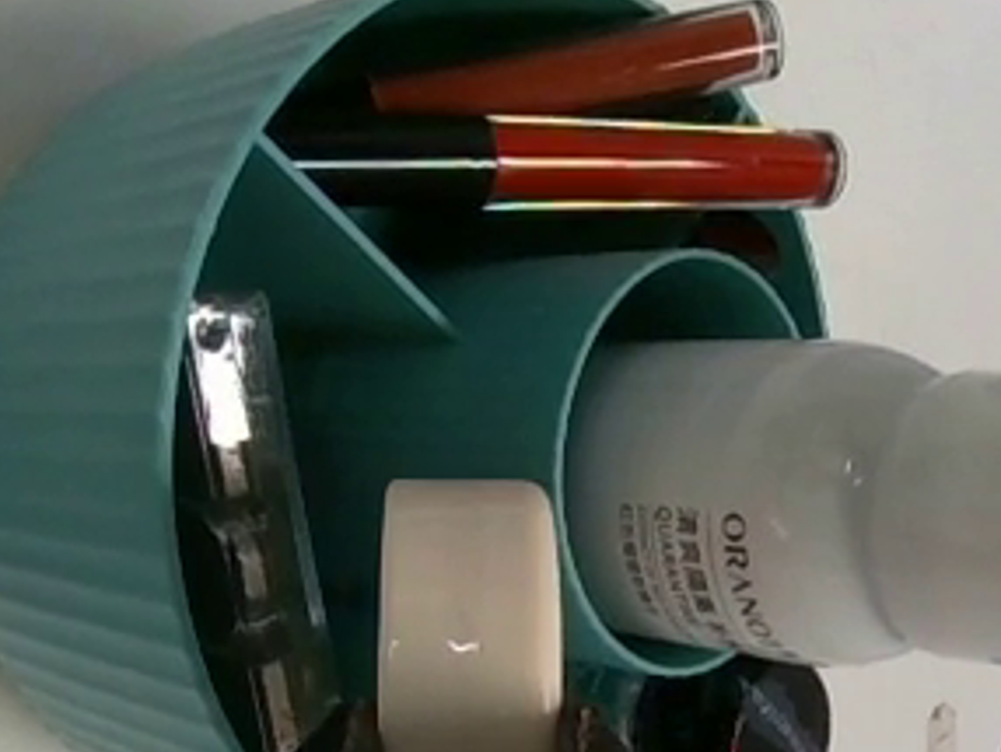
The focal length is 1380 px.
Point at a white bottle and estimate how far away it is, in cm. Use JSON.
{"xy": [810, 501], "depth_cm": 16.8}
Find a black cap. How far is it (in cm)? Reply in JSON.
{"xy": [729, 739], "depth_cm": 21.6}
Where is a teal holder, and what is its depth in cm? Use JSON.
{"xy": [155, 197], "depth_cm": 17.4}
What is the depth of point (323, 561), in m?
0.20
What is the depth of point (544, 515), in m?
0.15
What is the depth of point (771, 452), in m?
0.17
